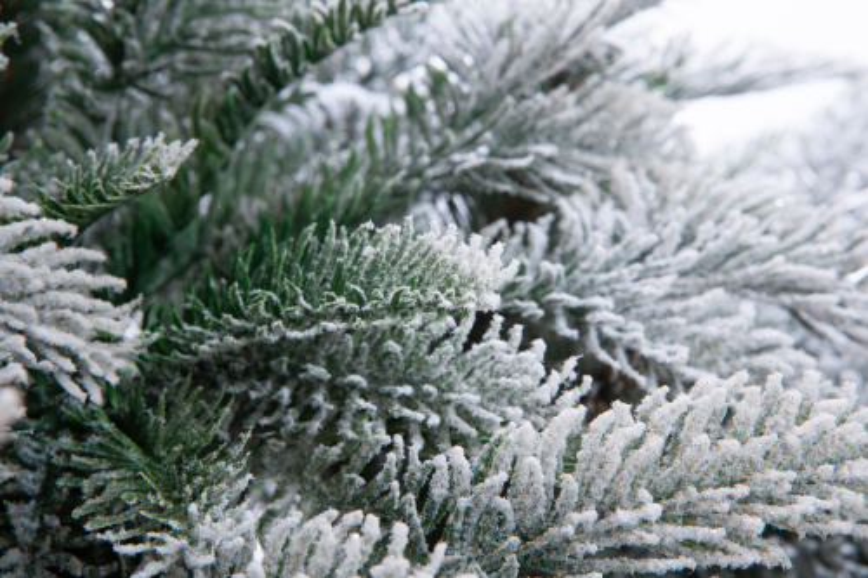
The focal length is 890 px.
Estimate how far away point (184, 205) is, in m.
0.42
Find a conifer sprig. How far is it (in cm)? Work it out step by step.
Pixel: (151, 464)
Opposite edges: (68, 483), (242, 443)
Size in the image = sqrt((242 - 68)**2 + (483 - 443)**2) = 179 px
Actual size ~ 6.4 cm
Distance from the camera = focal length * actual size / size in the image = 890 * 6.4 / 179 = 31.8 cm
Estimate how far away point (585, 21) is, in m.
0.44
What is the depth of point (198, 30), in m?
0.44
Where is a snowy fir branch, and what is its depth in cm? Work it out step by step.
Pixel: (111, 179)
Opposite edges: (42, 209), (195, 143)
Size in the image = sqrt((195 - 42)**2 + (209 - 143)**2) = 167 px
Actual size ~ 6.1 cm
Distance from the camera = focal length * actual size / size in the image = 890 * 6.1 / 167 = 32.5 cm
